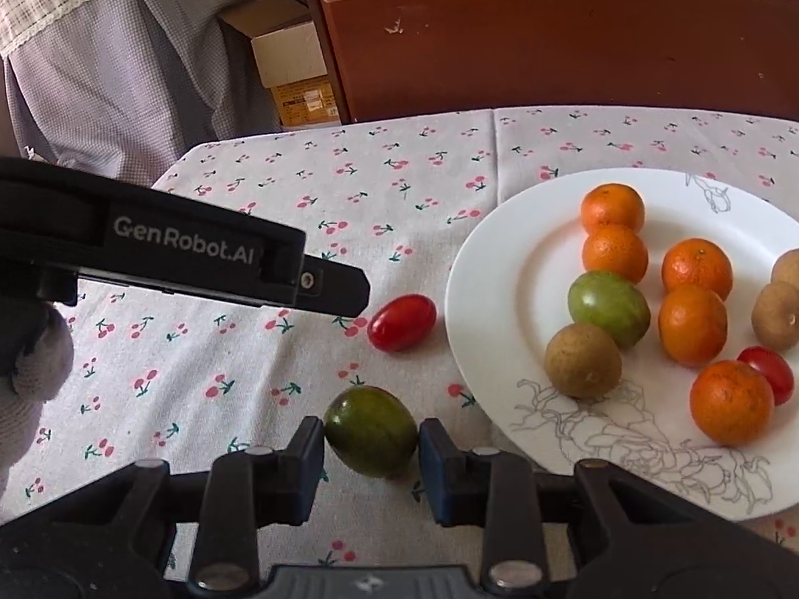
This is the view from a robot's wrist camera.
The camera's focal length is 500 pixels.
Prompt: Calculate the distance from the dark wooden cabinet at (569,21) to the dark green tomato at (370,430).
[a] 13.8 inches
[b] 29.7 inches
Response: [a]

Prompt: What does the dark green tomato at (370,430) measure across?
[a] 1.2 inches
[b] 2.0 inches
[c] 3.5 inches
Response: [a]

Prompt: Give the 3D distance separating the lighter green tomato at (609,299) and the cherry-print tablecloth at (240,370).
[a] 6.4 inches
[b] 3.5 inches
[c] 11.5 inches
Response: [a]

